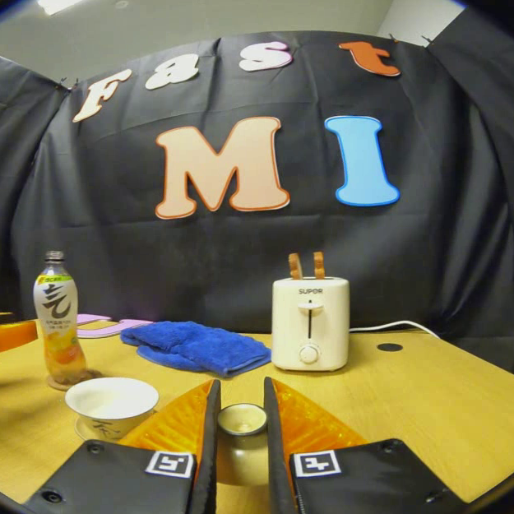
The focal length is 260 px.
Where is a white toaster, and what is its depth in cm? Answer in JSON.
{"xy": [308, 299], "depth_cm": 40.0}
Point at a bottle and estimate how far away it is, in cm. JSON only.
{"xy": [53, 289], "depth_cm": 27.6}
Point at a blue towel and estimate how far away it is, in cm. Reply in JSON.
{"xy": [181, 344], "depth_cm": 50.7}
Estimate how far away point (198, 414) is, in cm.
10.2
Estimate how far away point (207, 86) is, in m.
0.715
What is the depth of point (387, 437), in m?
0.187
